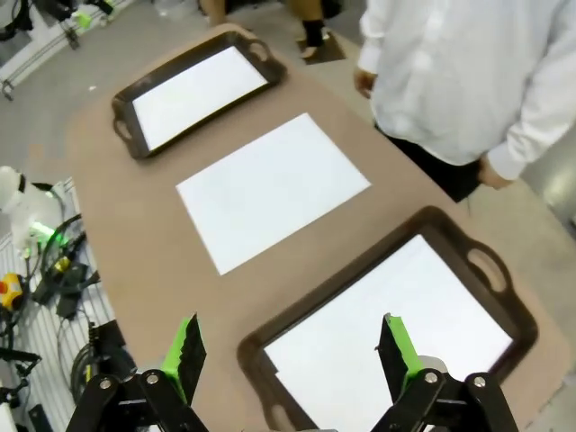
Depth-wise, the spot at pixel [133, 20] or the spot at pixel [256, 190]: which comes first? Should be the spot at pixel [256, 190].
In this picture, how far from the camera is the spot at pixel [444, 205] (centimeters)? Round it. Looks like 51 centimeters.
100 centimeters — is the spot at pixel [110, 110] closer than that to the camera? Yes
